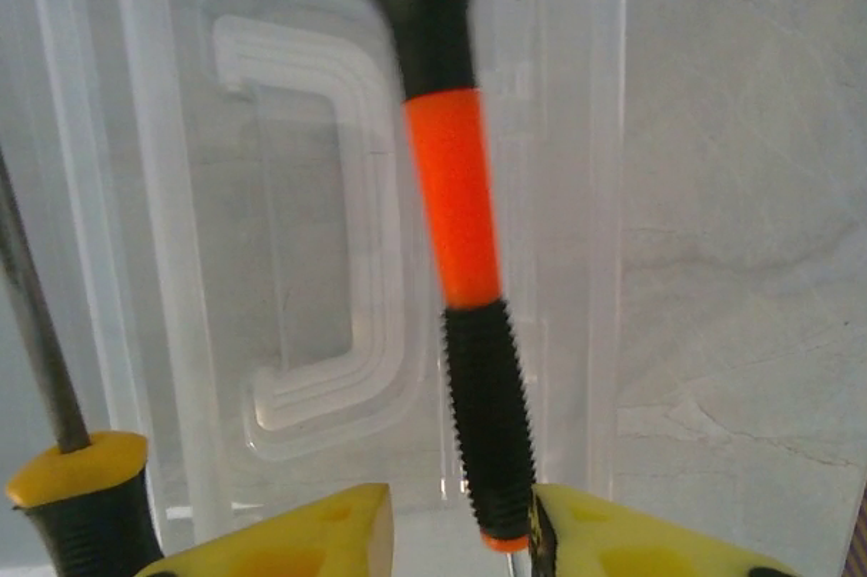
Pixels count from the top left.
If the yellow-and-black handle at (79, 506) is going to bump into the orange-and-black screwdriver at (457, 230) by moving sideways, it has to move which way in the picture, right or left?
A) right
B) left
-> A
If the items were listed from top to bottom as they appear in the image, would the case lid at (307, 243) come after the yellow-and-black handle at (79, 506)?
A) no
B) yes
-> A
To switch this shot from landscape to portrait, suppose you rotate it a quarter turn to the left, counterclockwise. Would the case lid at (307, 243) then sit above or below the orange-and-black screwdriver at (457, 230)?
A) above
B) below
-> B
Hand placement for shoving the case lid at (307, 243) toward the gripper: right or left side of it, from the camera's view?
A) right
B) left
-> B
